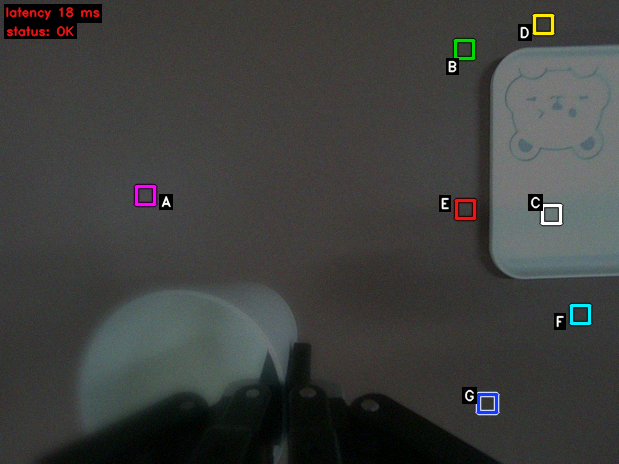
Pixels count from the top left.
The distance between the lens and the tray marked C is 37cm.
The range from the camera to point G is 39cm.
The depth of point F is 38cm.
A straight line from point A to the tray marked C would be 41cm long.
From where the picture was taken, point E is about 37cm away.
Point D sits 36cm from the camera.
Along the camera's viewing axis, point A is 37cm out.
